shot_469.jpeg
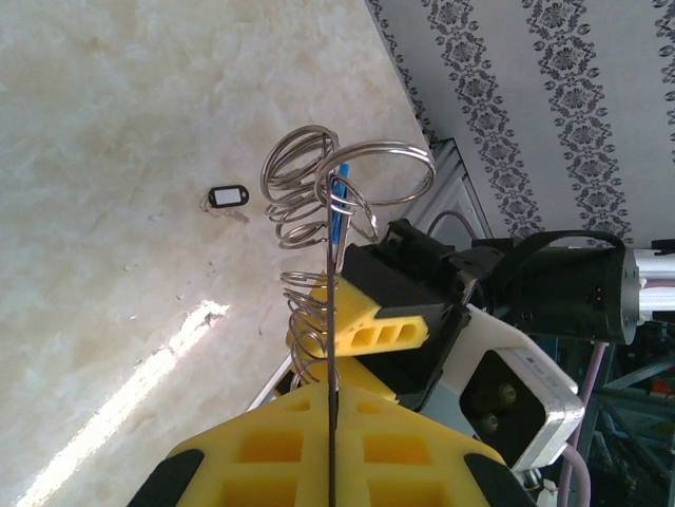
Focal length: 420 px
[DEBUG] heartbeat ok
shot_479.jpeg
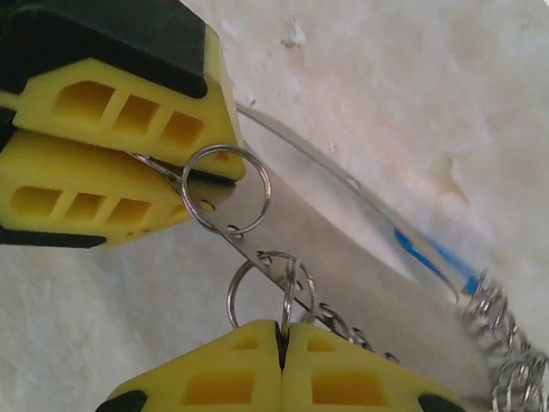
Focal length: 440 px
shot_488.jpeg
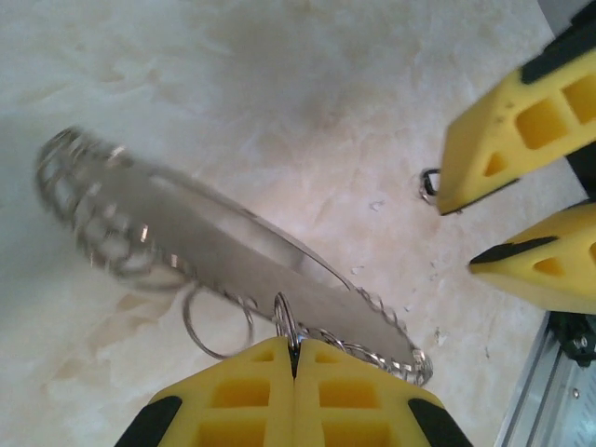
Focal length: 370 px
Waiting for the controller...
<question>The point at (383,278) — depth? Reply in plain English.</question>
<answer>The point at (383,278) has a depth from the camera of 262mm.</answer>
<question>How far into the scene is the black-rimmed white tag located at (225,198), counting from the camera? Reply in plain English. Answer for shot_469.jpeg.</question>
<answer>From the lens, the black-rimmed white tag located at (225,198) is about 430mm away.</answer>
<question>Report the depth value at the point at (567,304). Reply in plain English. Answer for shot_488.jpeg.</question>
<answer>As far as I can tell, the point at (567,304) is 98mm from the camera.</answer>
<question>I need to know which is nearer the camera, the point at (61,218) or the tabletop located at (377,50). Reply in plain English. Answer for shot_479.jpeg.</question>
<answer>Looking at the point at (61,218) and the tabletop located at (377,50), what sits nearer the lens is the point at (61,218).</answer>
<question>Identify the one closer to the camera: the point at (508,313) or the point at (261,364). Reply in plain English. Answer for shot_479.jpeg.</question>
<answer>From the camera's viewpoint, the closer of the point at (508,313) and the point at (261,364) is the point at (261,364).</answer>
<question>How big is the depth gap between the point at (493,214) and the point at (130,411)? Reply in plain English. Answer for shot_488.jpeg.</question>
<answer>The extra depth of the point at (493,214) over the point at (130,411) is 176mm.</answer>
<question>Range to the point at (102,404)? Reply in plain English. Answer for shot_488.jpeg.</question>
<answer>The distance between the camera and the point at (102,404) comes out to 164mm.</answer>
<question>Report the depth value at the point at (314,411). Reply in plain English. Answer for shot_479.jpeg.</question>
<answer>The depth of the point at (314,411) is 62mm.</answer>
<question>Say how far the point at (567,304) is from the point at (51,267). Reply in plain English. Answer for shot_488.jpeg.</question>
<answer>The distance separating the point at (567,304) and the point at (51,267) is roughly 193mm.</answer>
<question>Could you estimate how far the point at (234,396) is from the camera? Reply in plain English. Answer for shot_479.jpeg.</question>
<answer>The estimated depth of the point at (234,396) from the camera is 75mm.</answer>
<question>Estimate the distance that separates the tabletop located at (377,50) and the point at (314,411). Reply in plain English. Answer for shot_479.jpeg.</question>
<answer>The tabletop located at (377,50) and the point at (314,411) sit about 194mm from each other.</answer>
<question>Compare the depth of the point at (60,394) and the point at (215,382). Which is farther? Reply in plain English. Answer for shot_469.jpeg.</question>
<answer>Of the two, the point at (60,394) and the point at (215,382), the farther is the point at (215,382).</answer>
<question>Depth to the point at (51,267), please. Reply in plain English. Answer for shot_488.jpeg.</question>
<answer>In camera coordinates, the point at (51,267) has a depth of 162mm.</answer>
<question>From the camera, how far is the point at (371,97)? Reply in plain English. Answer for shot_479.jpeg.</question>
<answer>The image puts the point at (371,97) at a depth of 222mm.</answer>
